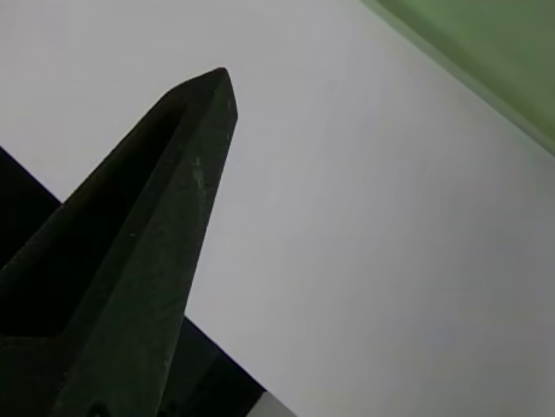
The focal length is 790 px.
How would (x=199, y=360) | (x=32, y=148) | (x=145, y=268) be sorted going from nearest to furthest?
(x=145, y=268) → (x=32, y=148) → (x=199, y=360)

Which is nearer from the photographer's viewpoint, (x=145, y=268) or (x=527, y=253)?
(x=145, y=268)

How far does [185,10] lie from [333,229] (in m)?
0.10

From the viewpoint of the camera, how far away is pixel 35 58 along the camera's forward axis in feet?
1.13

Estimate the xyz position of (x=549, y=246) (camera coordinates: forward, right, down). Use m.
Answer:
(0.264, 0.094, 0.014)

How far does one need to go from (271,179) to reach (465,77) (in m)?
0.09

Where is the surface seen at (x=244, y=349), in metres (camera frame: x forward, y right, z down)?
(0.320, -0.011, 0.054)

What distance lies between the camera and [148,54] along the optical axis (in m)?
0.32

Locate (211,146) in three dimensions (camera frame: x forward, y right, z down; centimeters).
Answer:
(11.8, -0.9, -0.9)

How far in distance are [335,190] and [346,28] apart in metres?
0.06

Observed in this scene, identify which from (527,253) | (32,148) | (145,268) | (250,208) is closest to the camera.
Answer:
(145,268)

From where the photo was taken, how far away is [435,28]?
270 millimetres

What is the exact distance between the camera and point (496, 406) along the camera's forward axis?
0.28 m

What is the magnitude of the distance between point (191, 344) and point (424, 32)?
9.97 inches

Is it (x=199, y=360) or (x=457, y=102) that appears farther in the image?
(x=199, y=360)

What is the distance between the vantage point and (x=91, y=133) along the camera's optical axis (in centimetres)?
33.8

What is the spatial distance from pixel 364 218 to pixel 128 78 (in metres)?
0.11

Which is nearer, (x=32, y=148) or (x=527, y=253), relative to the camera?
(x=527, y=253)

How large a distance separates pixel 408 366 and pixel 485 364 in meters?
0.03

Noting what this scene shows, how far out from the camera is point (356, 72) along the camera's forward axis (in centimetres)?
28.6

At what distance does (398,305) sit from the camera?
29.1 cm

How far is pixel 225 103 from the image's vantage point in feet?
0.40

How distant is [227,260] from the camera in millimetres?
319
